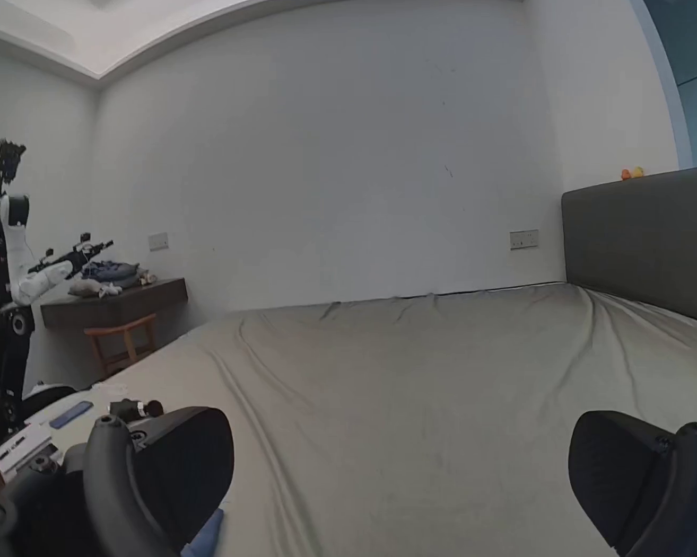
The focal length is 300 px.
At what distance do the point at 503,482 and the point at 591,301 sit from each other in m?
1.005

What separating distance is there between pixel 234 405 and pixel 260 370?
0.687ft

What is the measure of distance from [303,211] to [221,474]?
1557 millimetres

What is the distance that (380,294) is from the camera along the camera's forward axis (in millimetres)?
1577

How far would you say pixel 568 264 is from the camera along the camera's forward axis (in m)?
1.331

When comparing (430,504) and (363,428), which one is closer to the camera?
(430,504)

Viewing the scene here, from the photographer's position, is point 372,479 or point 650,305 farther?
point 650,305

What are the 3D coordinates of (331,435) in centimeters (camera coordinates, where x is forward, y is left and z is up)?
(52.8, 4.1, -29.7)

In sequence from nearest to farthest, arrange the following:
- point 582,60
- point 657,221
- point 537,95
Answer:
1. point 657,221
2. point 582,60
3. point 537,95

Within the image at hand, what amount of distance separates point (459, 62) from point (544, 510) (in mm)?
1894

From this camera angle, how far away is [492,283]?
1.484 meters

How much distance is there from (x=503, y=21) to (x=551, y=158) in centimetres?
96.0

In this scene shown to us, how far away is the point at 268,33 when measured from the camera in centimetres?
143.2

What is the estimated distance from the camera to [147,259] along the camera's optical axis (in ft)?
5.770

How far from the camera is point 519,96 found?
1.299 meters

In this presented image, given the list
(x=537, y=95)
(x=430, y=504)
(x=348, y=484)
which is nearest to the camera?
(x=430, y=504)

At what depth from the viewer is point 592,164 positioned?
40.91 inches

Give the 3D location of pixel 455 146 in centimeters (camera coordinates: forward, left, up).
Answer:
(140.4, -54.0, 70.0)

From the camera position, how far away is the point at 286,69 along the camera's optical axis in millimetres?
1455

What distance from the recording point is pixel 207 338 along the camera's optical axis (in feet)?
4.081

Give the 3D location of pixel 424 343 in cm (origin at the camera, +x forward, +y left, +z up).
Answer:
(91.3, -23.5, -20.6)

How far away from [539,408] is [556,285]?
1115mm

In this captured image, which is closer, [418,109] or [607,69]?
[607,69]
